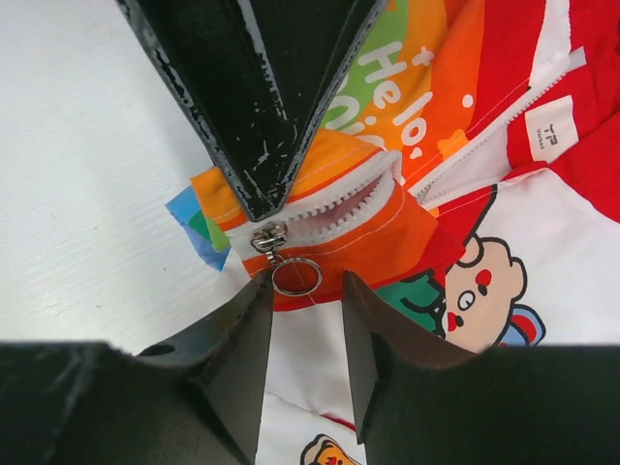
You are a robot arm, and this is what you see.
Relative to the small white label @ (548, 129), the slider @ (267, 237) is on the left in the image.
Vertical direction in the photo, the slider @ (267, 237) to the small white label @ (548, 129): up.
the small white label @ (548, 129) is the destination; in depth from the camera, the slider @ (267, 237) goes farther
